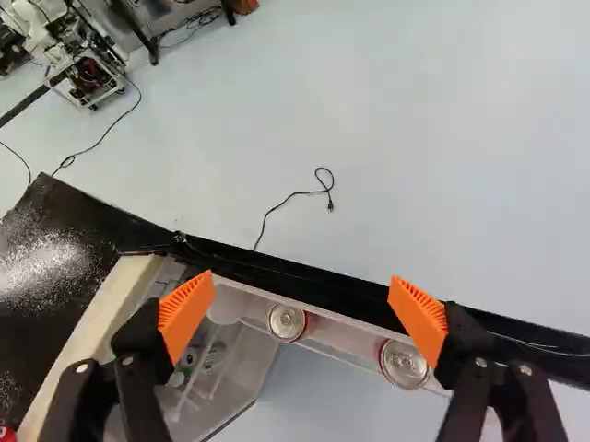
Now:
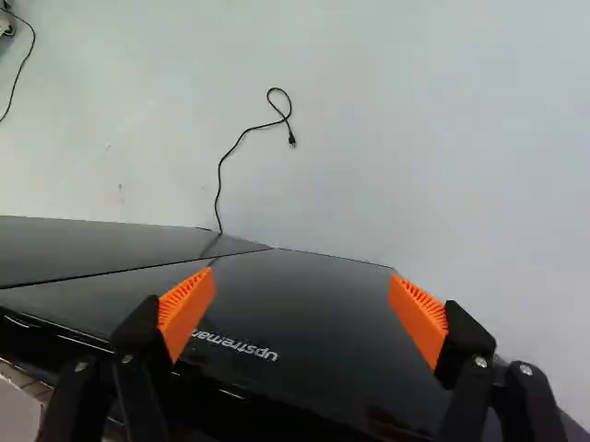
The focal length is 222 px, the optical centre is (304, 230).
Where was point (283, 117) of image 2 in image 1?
[326, 188]
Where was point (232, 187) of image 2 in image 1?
[273, 234]
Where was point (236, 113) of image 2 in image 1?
[289, 180]
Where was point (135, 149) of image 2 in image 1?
[199, 192]
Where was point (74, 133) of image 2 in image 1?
[151, 171]
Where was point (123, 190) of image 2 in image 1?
[178, 221]
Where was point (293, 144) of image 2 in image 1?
[331, 209]
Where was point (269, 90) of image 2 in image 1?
[317, 169]
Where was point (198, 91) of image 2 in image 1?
[262, 160]
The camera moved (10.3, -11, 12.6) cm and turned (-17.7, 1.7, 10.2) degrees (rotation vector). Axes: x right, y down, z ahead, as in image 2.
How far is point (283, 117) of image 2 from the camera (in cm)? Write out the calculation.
Match in image 1: (326, 188)
Lens distortion: small
With the camera's turn undone = (326, 188) rotated by (17.7, -1.7, -10.2) degrees = (306, 107)
Shift in x = 306 - 283 = 23 px
Pixels from centre = 306 - 304 = 2 px
Depth = (focal length * move right - pixels from centre * move ahead) / shift = (222 * 10.3 - 2 * 12.6) / 23 = (2286.6 - 25.2) / 23 = 2261.4 / 23 = 98.3 cm
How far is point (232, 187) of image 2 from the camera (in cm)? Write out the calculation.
Match in image 1: (273, 234)
Lens distortion: small
With the camera's turn undone = (273, 234) rotated by (17.7, -1.7, -10.2) degrees = (260, 170)
Shift in x = 260 - 232 = 28 px
Pixels from centre = 260 - 304 = -44 px
Depth = (focal length * move right - pixels from centre * move ahead) / shift = (222 * 10.3 - (-44) * 12.6) / 28 = (2286.6 - (-554.4)) / 28 = 2841 / 28 = 101.5 cm
